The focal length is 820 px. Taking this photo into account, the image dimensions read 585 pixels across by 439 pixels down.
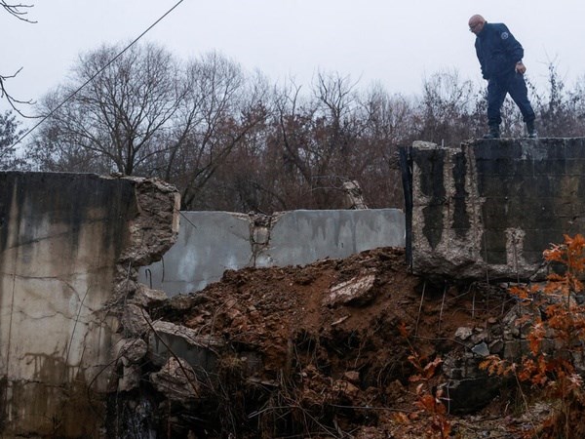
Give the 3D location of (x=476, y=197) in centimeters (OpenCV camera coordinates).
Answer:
(157, -19, 703)

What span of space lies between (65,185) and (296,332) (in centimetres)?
232

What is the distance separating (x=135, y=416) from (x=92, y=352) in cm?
62

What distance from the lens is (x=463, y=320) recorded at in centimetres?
696

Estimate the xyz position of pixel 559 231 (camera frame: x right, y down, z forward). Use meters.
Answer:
(2.24, 0.10, 6.94)

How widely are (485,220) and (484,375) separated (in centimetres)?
129

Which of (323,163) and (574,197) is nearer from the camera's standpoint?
(574,197)

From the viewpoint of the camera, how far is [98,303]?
6.70 metres

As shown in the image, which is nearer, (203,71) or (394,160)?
(394,160)

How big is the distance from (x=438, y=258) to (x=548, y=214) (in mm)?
992

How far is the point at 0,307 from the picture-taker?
22.1ft

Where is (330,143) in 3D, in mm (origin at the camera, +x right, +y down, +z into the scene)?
(1109, -2233, 24307)

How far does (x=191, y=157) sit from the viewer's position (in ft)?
82.9

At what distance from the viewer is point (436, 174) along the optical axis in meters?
7.10

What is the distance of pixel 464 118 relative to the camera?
77.9ft

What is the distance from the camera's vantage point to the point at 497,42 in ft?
26.5

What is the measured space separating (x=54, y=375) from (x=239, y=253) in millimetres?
5909

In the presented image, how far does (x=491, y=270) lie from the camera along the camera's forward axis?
6943 millimetres

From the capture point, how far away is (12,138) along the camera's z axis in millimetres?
23383

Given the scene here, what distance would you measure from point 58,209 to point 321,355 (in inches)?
99.4

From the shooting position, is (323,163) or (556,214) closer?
(556,214)
